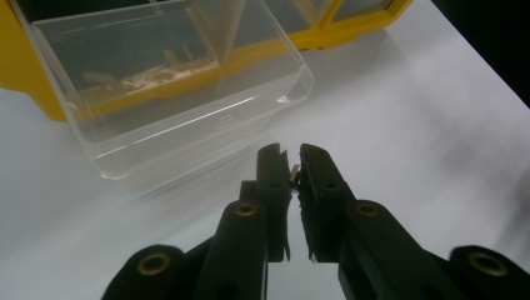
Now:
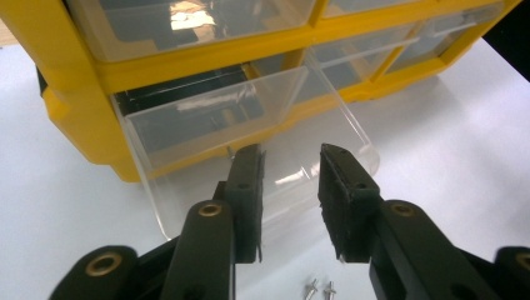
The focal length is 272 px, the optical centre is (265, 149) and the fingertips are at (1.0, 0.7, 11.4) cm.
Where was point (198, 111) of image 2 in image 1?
[127, 34]
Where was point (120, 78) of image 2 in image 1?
out of view
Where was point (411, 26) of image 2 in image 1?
out of view
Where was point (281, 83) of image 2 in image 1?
[223, 17]
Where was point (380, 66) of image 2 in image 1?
[327, 11]
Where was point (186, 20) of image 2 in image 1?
out of view
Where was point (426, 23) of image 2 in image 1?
out of view
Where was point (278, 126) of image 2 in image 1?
[224, 68]
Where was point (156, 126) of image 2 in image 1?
[77, 45]
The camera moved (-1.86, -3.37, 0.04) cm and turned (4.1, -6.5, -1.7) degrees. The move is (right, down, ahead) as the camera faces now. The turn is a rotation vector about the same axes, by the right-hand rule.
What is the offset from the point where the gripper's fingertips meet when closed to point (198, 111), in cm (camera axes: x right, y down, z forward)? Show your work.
Same point in image 1: (127, 34)
Lens distortion: small
Without the rotation = (127, 34) rotated by (-4.1, 6.5, 1.7) degrees = (170, 58)
Parallax in y = 58 - 111 = -53 px
Pixels from centre = 58 - 149 = -91 px
Depth = (focal length · move down - pixels from centre · move ahead) / parallax = (272 · (-3.37) - (-91) · 0.04) / (-53) = (-916.64 - (-3.64)) / (-53) = -913 / (-53) = 17.2 cm
Right of the camera = (x - centre x) · depth / focal length = (198 - 265) · 17.2 / 272 = -4.2 cm
Down from the camera = (y - centre y) · depth / focal length = (111 - 149) · 17.2 / 272 = -2.4 cm
From the fingertips = (right, down, depth) - fingertips = (-4.2, -2.4, 17.2) - (1.0, 0.7, 11.4) = (-5.2, -3.1, 5.8) cm
Between the fingers? no
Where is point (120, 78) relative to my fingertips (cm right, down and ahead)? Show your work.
Same point in image 1: out of view, so can't triangulate
Depth by eye ≈ 12.5 cm
Right of the camera = (x - centre x) · depth / focal length = (120 - 265) · 12.5 / 272 = -6.7 cm
Down from the camera = (y - centre y) · depth / focal length = (78 - 149) · 12.5 / 272 = -3.3 cm
From the fingertips = (right, down, depth) - fingertips = (-6.7, -3.3, 12.5) - (1.0, 0.7, 11.4) = (-7.7, -4.0, 1.1) cm
Between the fingers? no
